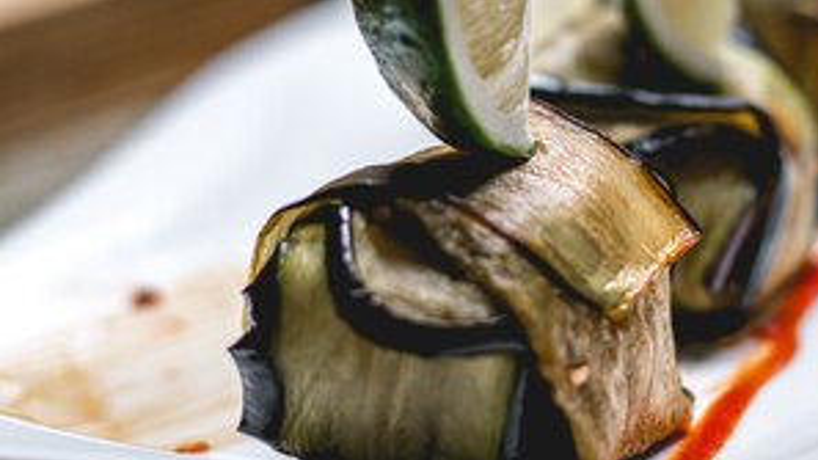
**Question:** How far back from the lens is the eggplant roll at (469, 320)?
**Answer:** ~36.2 cm

